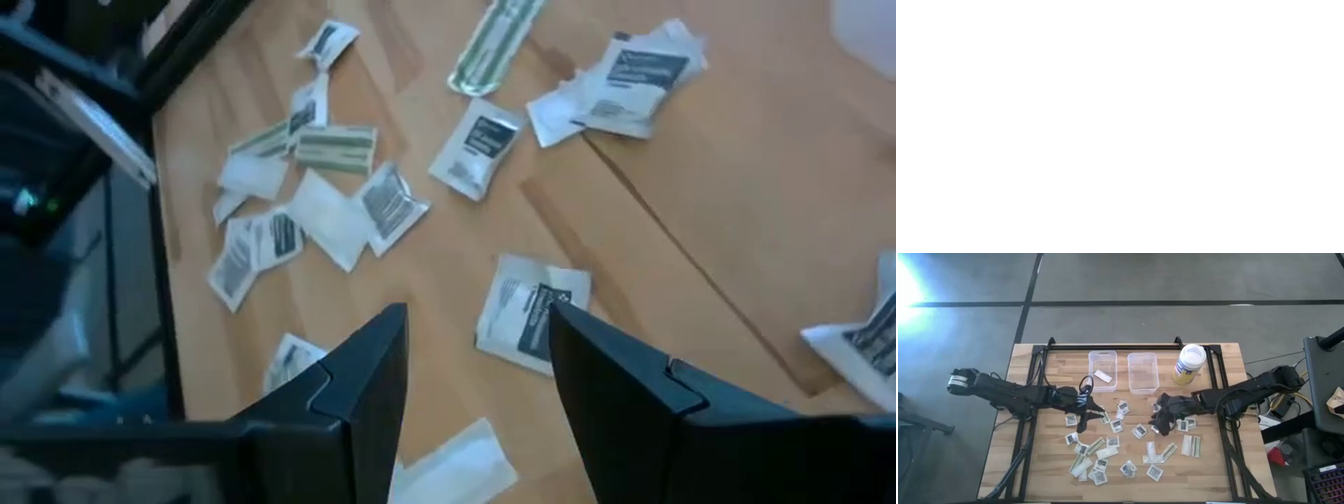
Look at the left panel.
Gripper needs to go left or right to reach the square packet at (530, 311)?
right

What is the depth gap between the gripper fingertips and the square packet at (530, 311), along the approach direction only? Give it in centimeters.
11.5 cm

